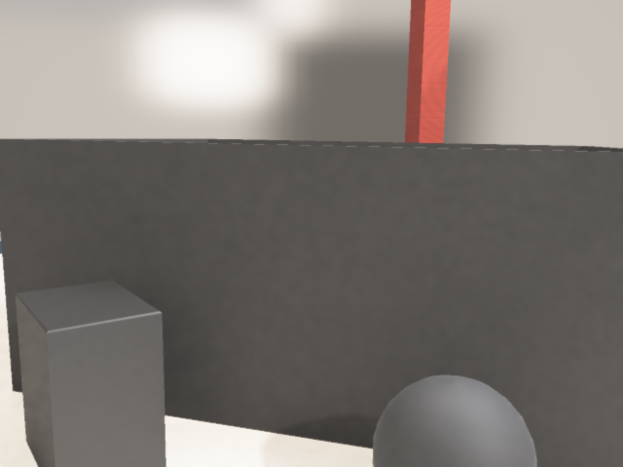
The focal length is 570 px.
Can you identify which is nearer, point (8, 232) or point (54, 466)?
point (54, 466)

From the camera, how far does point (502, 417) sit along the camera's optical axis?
0.766 ft

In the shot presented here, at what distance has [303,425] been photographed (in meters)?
0.334

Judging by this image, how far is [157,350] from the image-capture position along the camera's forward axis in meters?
0.284

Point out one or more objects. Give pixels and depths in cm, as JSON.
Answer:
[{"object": "box", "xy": [91, 377], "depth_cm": 26.7}]

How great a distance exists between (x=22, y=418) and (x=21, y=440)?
0.090 ft

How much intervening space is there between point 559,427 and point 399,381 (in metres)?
0.084

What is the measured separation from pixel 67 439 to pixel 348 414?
14.8cm

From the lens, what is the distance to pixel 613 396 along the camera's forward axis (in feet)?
0.936

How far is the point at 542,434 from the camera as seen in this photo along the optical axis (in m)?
0.298

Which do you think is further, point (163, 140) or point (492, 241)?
point (163, 140)

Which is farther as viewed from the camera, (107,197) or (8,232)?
(8,232)

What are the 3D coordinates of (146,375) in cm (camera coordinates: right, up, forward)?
(-8.2, -7.0, 28.3)

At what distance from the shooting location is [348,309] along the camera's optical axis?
0.315m

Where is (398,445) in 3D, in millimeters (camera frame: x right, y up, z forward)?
(36, -87, 235)

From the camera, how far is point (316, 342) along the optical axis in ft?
1.061

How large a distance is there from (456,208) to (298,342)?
0.116m

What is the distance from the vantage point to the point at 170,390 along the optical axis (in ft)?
1.164
